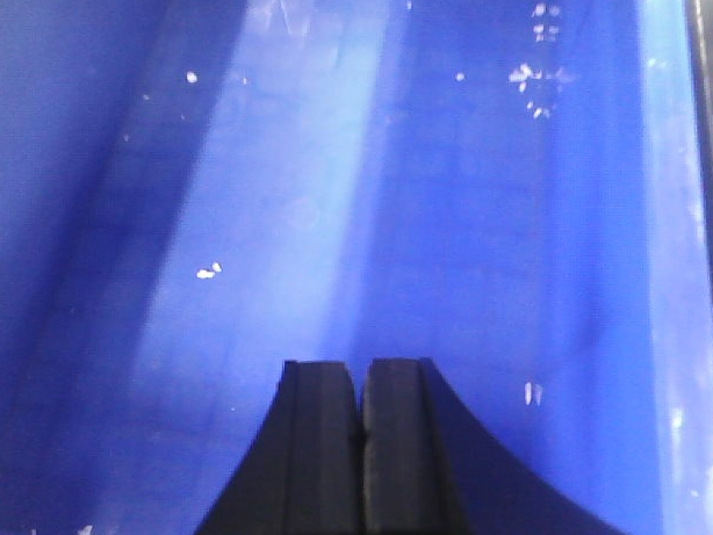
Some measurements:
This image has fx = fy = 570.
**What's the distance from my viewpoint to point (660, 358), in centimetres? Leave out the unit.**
17.7

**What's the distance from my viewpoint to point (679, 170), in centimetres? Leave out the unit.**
19.9

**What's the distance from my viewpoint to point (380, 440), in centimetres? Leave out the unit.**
8.8

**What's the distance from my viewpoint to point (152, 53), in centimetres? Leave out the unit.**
46.1

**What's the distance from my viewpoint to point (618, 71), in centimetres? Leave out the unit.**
25.0

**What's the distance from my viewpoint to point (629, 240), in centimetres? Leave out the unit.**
21.3

